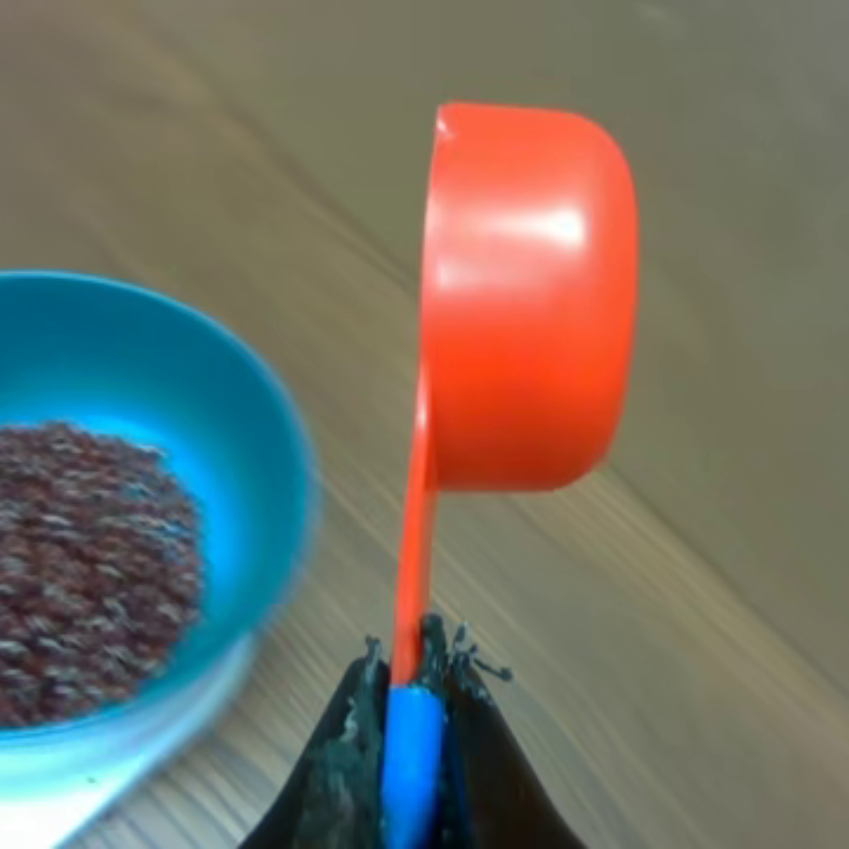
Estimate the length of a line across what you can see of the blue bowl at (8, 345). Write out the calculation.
True span ~ 15.8 cm
Opposite edges: (8, 272), (8, 739)
Span in the image = 739 - 272 = 467 px
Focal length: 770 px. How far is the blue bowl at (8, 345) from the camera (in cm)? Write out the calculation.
Distance = focal length * true span / span in the image = 770 * 15.8 / 467 = 26.1 cm
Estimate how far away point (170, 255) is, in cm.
45.5
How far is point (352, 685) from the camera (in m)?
0.081
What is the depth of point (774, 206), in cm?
34.9
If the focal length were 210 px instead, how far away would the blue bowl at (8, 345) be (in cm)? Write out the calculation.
Distance = focal length * true span / span in the image = 210 * 15.8 / 467 = 7.1 cm
